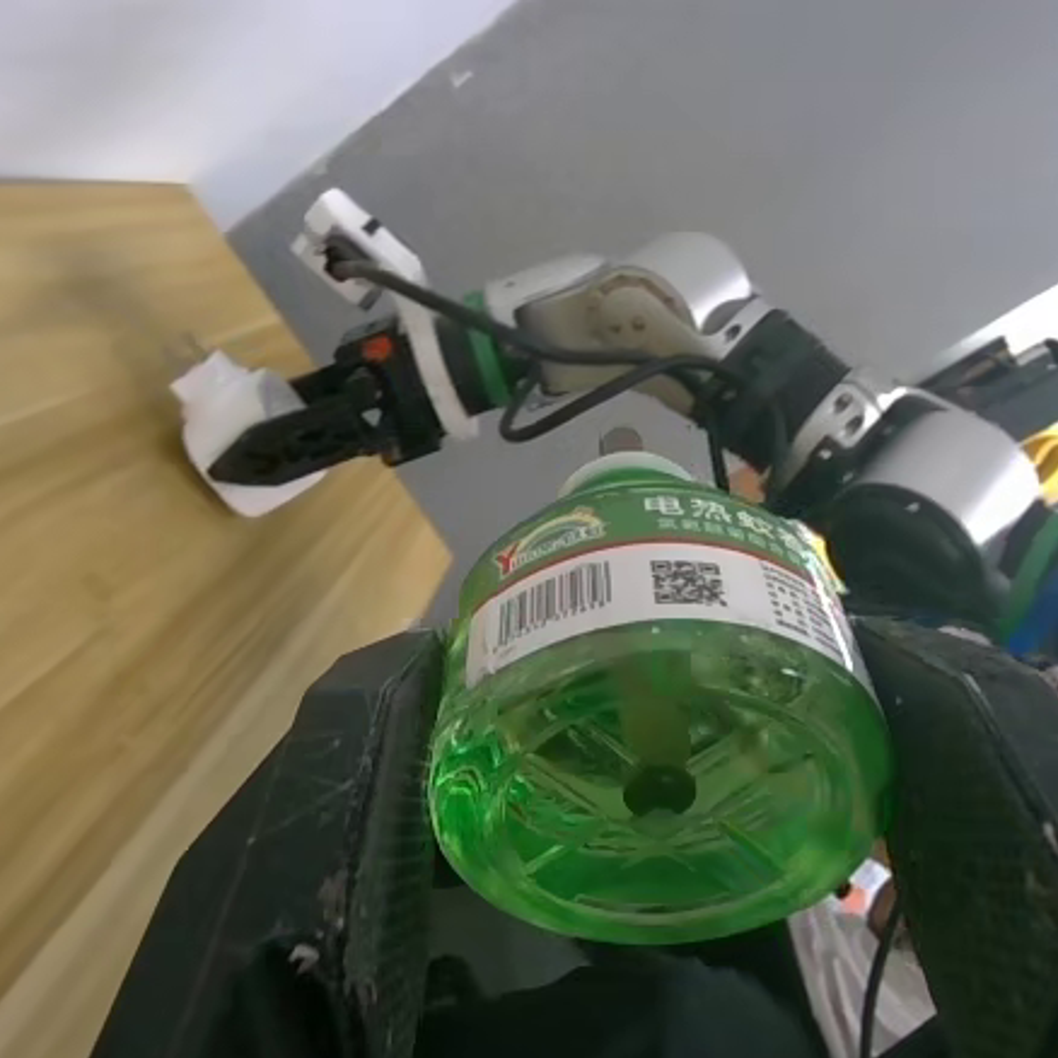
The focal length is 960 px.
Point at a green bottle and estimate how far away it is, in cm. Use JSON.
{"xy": [663, 754], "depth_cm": 8.5}
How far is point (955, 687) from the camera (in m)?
0.076
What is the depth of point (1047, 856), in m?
0.061
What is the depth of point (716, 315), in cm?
36.9
